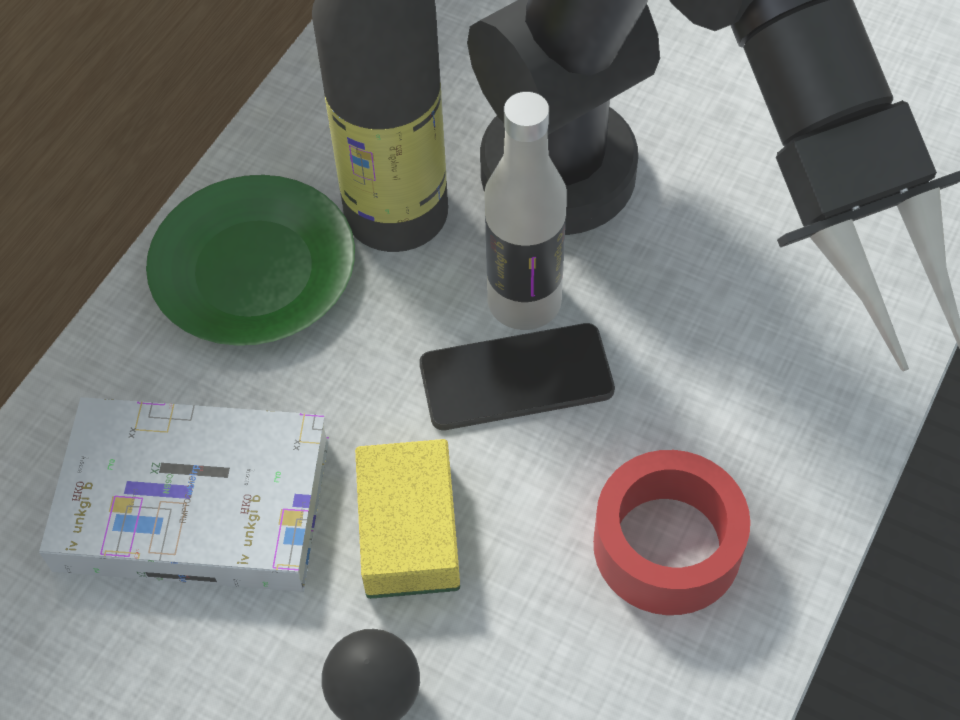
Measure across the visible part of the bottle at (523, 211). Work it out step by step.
Actual size ≈ 5.8 cm
Edge pixels: (485, 211), (565, 211)
Size in pixels = 565 - 485 = 80 px
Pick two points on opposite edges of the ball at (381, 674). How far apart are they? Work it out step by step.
Actual size ≈ 6.5 cm
Edge pixels: (321, 674), (419, 674)
Size in pixels = 419 - 321 = 98 px
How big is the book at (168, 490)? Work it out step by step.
Actual size ≈ 18.9 cm
Edge pixels: (58, 482), (317, 503)
Size in pixels = √((317 - 58)² + (503 - 482)²) = 260 px
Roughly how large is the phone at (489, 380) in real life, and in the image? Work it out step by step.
Actual size ≈ 14.4 cm
Edge pixels: (425, 392), (606, 359)
Size in pixels = √((606 - 425)² + (392 - 359)²) = 184 px
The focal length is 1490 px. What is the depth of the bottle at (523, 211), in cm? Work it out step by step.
Distance = focal length · actual size / size in pixels = 1490 · 5.8 / 80 = 108.0 cm
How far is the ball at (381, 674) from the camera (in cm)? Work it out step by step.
Distance = focal length · actual size / size in pixels = 1490 · 6.5 / 98 = 98.8 cm
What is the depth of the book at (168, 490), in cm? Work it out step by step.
Distance = focal length · actual size / size in pixels = 1490 · 18.9 / 260 = 108.3 cm
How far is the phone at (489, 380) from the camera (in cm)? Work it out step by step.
Distance = focal length · actual size / size in pixels = 1490 · 14.4 / 184 = 116.6 cm
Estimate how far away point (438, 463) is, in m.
1.087
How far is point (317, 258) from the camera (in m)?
1.225
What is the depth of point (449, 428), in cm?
114.3
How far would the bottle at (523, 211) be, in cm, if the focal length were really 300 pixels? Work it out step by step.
Distance = focal length · actual size / size in pixels = 300 · 5.8 / 80 = 21.8 cm
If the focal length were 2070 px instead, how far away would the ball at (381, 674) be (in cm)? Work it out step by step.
Distance = focal length · actual size / size in pixels = 2070 · 6.5 / 98 = 137.3 cm
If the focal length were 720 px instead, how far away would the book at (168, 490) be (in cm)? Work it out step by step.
Distance = focal length · actual size / size in pixels = 720 · 18.9 / 260 = 52.3 cm
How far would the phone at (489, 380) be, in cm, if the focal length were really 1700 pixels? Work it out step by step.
Distance = focal length · actual size / size in pixels = 1700 · 14.4 / 184 = 133.0 cm
